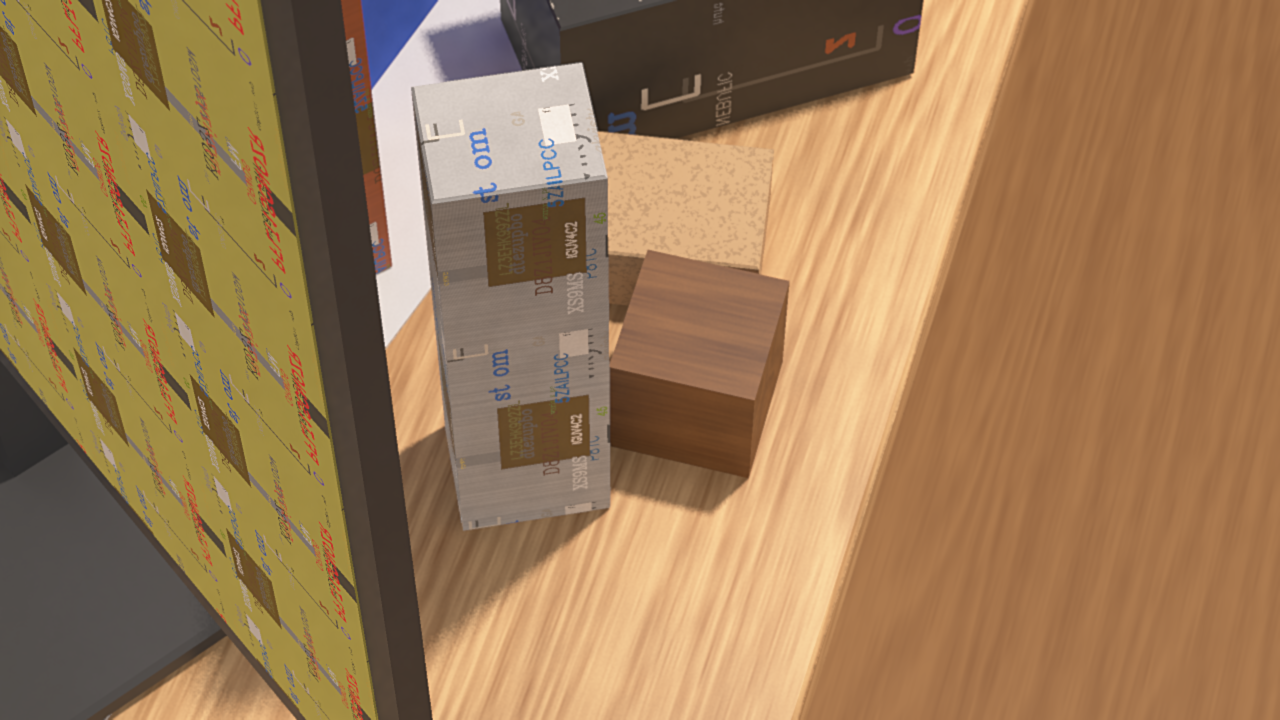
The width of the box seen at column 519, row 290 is 4.9 centimeters.
